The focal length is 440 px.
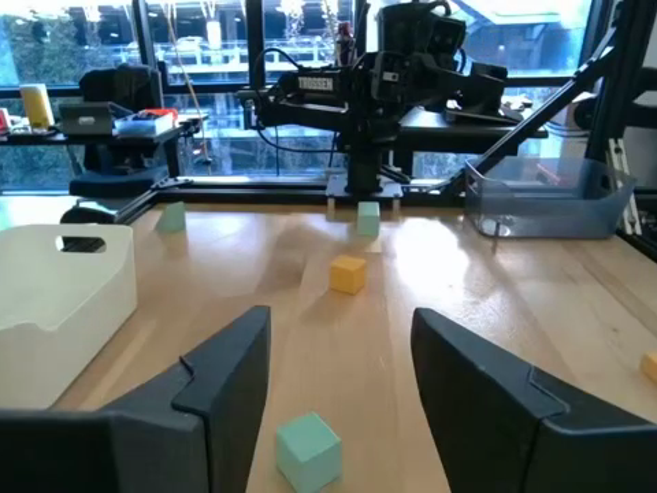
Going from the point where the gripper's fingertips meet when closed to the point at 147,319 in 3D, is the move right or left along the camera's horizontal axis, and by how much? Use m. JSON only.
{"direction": "left", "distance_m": 0.187}

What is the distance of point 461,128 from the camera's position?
3.451 feet

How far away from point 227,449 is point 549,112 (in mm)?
742

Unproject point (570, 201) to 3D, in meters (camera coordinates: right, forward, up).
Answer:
(0.321, 0.609, 0.059)

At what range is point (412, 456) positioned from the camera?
287 millimetres

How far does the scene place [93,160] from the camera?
266.4 cm

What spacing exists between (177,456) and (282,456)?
24.6cm

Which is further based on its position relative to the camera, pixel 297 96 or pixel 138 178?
pixel 138 178

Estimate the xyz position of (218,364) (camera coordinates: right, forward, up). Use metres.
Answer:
(-0.018, 0.072, -0.020)

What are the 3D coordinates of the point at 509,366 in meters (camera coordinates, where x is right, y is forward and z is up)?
(0.030, 0.076, -0.020)

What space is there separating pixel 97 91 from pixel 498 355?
2322mm

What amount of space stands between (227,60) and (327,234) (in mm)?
2572

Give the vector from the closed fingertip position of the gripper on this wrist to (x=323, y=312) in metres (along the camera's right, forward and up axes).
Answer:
(-0.009, 0.338, -0.047)

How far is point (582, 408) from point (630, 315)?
466 millimetres

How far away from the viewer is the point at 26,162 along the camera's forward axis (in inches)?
139.82

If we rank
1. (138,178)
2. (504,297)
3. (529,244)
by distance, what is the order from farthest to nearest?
(138,178), (529,244), (504,297)

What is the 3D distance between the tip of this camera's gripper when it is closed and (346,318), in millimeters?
334

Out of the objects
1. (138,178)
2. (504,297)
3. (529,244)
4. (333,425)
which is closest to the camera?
(333,425)

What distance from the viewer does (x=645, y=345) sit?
402 millimetres

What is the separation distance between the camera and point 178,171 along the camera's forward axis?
8.100 ft

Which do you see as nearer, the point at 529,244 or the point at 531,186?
the point at 529,244

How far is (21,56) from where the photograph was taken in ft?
9.360

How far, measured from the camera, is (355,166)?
2.397 ft

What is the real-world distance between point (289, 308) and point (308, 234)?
207 millimetres

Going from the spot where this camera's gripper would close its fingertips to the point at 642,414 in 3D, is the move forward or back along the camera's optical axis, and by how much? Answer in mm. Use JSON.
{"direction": "forward", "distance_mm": 215}

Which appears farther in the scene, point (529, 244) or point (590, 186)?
point (590, 186)

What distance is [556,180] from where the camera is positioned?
0.728 m
